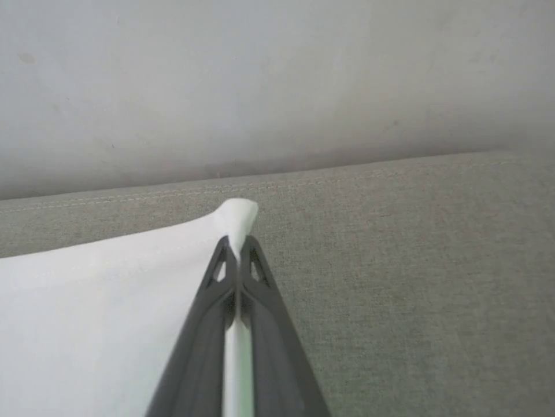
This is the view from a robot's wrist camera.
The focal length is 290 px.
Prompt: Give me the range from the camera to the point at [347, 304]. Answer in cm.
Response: It's about 15.4cm away.

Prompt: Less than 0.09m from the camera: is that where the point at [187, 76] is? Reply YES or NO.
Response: NO

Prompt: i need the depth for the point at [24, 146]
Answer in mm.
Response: The depth is 245mm.

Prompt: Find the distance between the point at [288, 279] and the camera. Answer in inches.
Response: The point at [288, 279] sits about 6.3in away.

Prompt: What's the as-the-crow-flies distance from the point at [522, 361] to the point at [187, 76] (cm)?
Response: Somewhere around 24.3cm.

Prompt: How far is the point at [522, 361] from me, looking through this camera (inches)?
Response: I'd estimate 5.6in.

